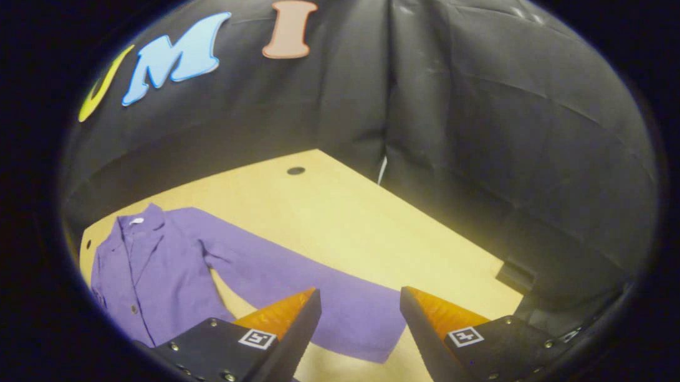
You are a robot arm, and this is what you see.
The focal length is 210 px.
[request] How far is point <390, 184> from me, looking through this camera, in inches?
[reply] Somewhere near 30.4 in.
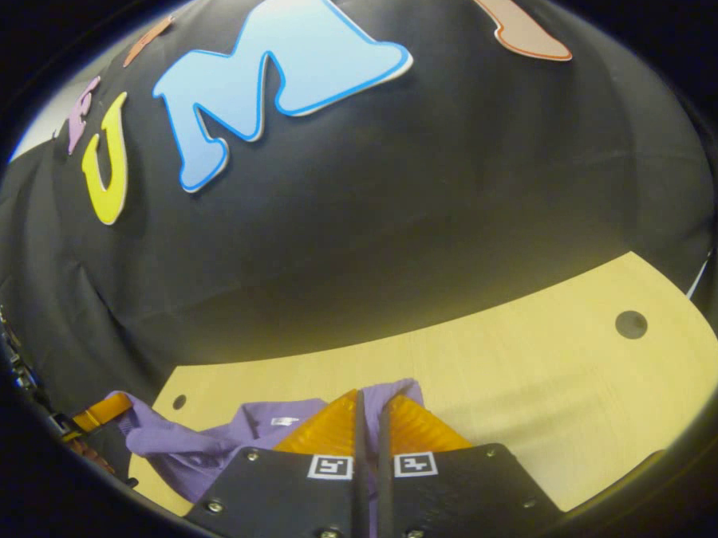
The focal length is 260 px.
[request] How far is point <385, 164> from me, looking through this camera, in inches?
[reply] Somewhere near 10.0 in.
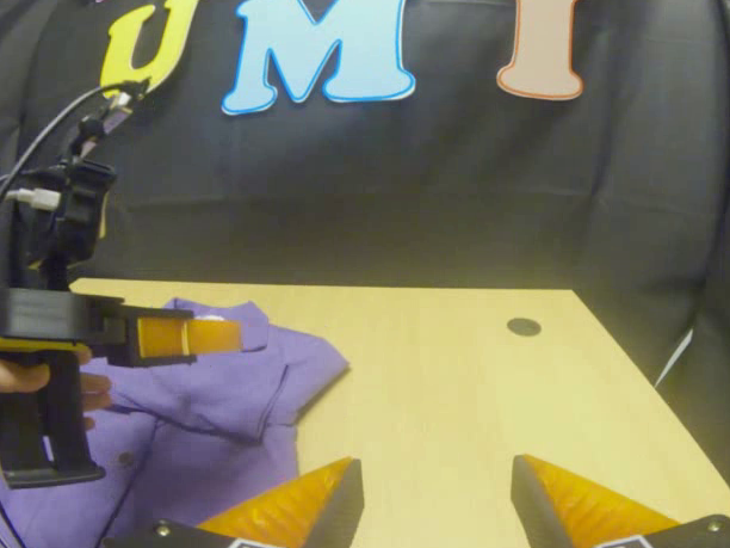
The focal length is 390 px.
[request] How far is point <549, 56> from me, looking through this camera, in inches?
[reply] Somewhere near 19.1 in.
